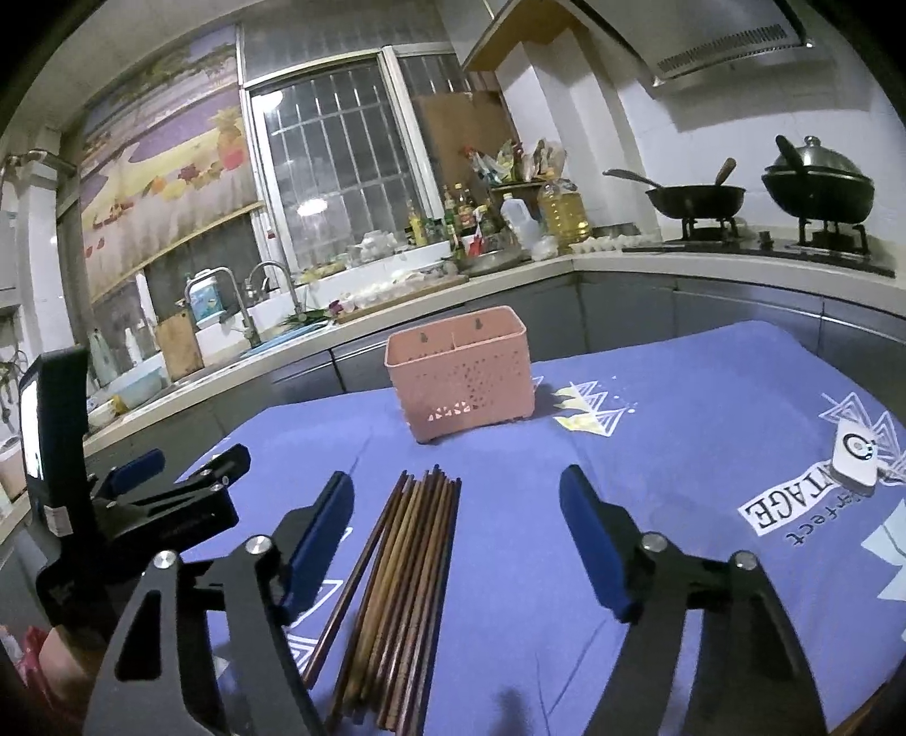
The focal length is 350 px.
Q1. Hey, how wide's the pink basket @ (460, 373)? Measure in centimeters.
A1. About 15.9 centimeters.

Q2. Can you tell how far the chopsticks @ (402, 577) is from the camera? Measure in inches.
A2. Depth: 9.4 inches.

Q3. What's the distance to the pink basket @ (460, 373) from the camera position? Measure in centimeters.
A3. It's 38.9 centimeters away.

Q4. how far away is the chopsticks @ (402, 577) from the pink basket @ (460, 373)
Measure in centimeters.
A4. Roughly 22.6 centimeters in a straight line.

